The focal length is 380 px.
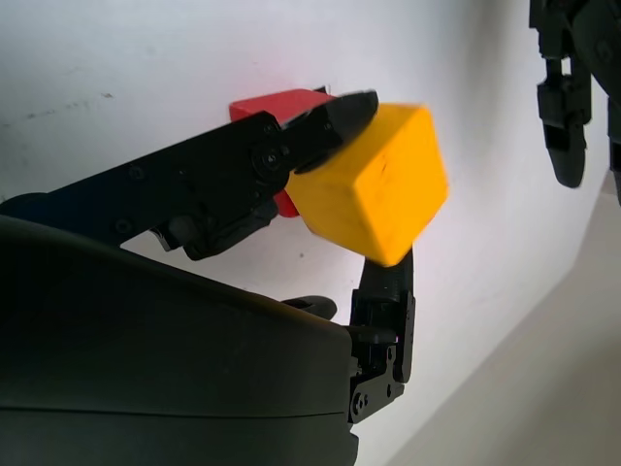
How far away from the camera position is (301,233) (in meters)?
0.272

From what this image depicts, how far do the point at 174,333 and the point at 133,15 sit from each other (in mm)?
154

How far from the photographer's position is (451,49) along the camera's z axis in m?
0.292

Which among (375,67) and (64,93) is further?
(375,67)

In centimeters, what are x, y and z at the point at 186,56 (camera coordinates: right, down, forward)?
(-6.1, -8.2, 17.6)

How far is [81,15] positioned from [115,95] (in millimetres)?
31

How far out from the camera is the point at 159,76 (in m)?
0.172

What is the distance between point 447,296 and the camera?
47.8 centimetres

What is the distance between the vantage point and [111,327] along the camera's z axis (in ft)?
0.172

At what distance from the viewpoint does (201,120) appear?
0.633 feet

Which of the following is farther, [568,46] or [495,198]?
[495,198]

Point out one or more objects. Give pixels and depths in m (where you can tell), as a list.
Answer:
- yellow block [374, 184]
- red block [277, 104]: 0.197 m

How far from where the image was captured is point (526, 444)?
724 mm

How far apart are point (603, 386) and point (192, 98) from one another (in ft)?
3.158

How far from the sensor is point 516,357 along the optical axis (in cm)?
73.3

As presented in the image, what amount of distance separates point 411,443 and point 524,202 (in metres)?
0.412

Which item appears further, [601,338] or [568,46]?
[601,338]

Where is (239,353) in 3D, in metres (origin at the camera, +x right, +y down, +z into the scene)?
(-0.014, 0.021, 0.068)
